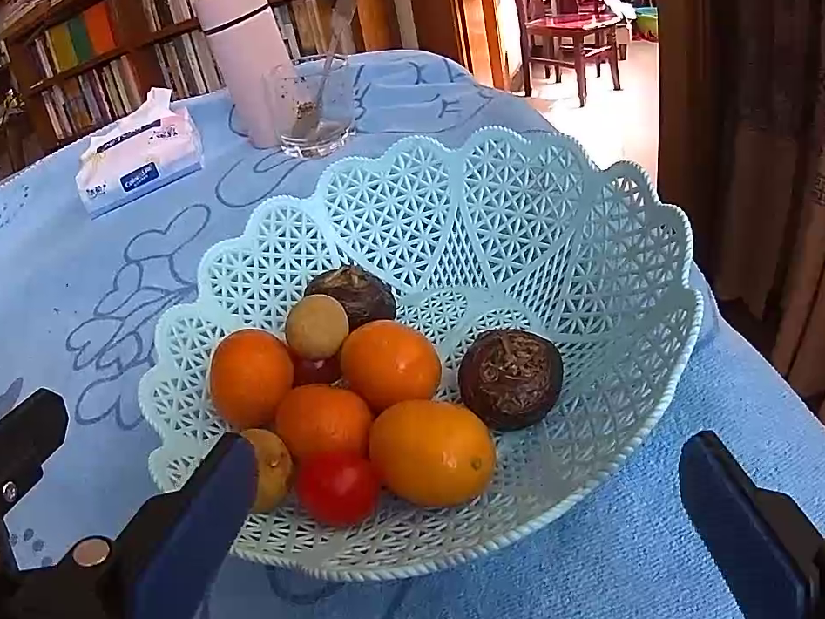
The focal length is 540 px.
bigger irl out of the red tomato at 336,483 and the dark brown rough-skinned fruit at 510,370: the dark brown rough-skinned fruit
Horizontal move in the image needed to bring the dark brown rough-skinned fruit at 510,370 to the red tomato at 336,483: left.
camera-frame move from the red tomato at 336,483 to the pale blue lattice basket at 501,232: 5.7 centimetres to the right, 8.7 centimetres up and 10.5 centimetres forward
Along the image's vertical axis, the red tomato at 336,483 is displaced from the dark brown rough-skinned fruit at 510,370 in this direction: down.
